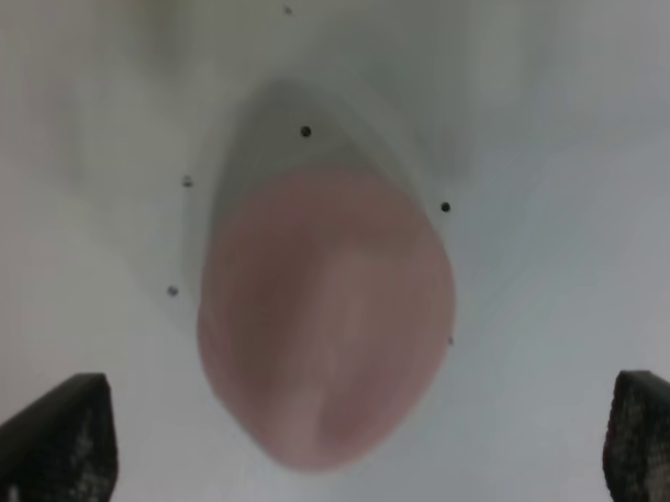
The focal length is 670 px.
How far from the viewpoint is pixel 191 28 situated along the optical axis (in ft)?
0.552

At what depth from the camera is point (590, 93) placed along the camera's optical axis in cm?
17.5

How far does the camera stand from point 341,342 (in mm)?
171

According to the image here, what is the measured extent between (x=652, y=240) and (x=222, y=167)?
12.0cm

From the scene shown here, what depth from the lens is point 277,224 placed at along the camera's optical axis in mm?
173

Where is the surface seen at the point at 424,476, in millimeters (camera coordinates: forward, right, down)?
(208, 28, 70)

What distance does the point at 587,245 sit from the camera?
18.6 cm

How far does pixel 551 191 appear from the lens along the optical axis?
18.2 cm

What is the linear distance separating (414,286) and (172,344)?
72mm

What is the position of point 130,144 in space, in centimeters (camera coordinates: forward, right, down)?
(17.6, -5.3, -2.8)

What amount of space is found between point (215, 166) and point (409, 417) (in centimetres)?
9.4

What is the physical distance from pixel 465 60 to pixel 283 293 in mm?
75

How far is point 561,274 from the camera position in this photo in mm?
189

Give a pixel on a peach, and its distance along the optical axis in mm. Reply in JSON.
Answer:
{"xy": [325, 314], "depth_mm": 170}

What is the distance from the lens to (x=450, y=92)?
174mm
